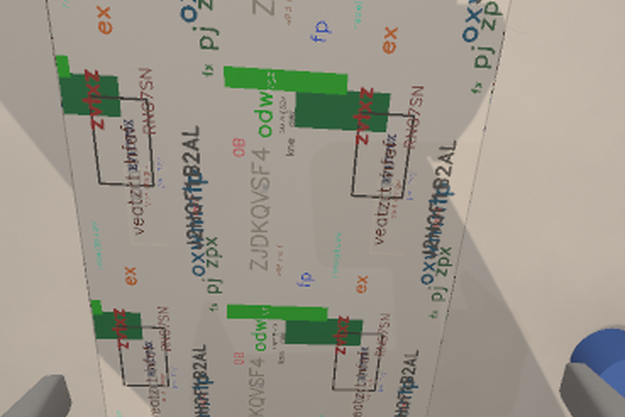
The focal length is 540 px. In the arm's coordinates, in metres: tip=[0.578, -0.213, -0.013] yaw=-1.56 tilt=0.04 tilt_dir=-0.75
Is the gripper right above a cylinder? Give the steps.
Cylinder: pixel (622, 365)
Going straight down, the gripper lands at: (306, 219)
Gap right in the image ≈ 0.157 m
Gap up in the image ≈ -0.107 m
Image right, in the arm's axes = (cos(yaw), sin(yaw)) = (cos(-1.56), sin(-1.56)) = (0.011, -1.000)
Image up, in the arm's axes = (-sin(yaw), cos(yaw)) = (1.000, 0.011)
Move = gap right * image right + gap up * image up = 0.157 * (0.011, -1.000) + (-0.107) * (1.000, 0.011) = (-0.105, -0.158) m
Goal = tip + move = (0.578, -0.213) + (-0.105, -0.158) = (0.473, -0.371) m
Length of the move = sqrt((-0.105)^2 + (-0.158)^2) = 0.190 m
Lined up (within 0.02 m)? 0.190 >= 0.02, so no
